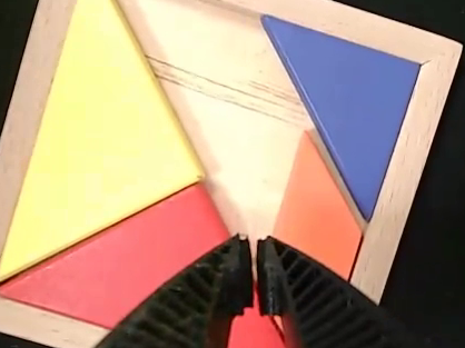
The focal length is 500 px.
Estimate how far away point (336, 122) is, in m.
0.148
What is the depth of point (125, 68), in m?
0.146
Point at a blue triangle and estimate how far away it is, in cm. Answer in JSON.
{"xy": [355, 88], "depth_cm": 14.7}
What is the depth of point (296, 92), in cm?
15.2
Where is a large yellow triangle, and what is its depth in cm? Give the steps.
Position in the image: (112, 152)
Edge pixels: (41, 121), (200, 168)
Size in pixels = √((200 − 41)² + (168 − 121)²) = 166 px
True size ≈ 4.8 cm
Distance from the camera = focal length × true size ÷ size in pixels = 500 × 4.8 ÷ 166 = 14.5 cm
